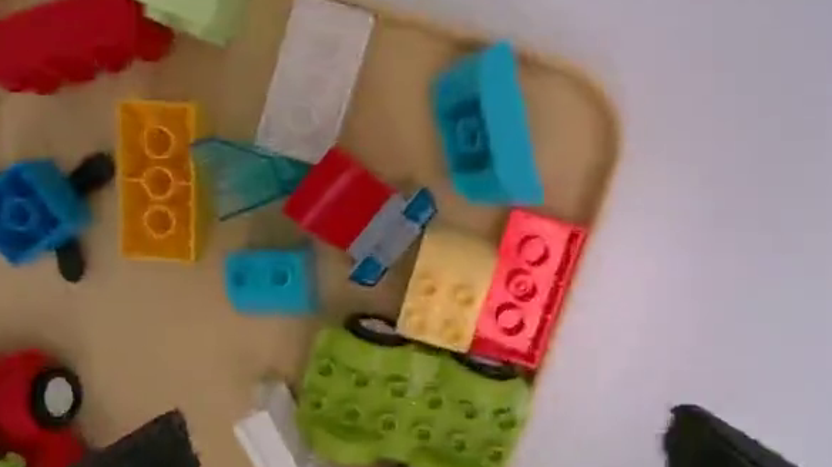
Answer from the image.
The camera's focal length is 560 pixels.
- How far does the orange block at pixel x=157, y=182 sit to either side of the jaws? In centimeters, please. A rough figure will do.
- left: 11 centimeters
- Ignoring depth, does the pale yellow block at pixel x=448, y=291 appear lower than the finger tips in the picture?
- no
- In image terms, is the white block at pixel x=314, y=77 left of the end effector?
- yes
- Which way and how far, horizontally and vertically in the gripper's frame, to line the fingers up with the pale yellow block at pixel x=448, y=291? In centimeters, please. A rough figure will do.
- right: 1 centimeter, down: 5 centimeters
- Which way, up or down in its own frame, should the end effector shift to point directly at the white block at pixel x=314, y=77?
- up
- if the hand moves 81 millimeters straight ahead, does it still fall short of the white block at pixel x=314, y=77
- yes
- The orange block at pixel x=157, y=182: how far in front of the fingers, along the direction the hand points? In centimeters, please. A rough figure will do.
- 15 centimeters
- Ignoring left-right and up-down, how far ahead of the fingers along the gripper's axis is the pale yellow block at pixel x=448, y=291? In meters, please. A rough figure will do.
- 0.13 meters
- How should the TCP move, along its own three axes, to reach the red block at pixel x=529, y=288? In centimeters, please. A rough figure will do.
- right: 4 centimeters, down: 5 centimeters and forward: 14 centimeters
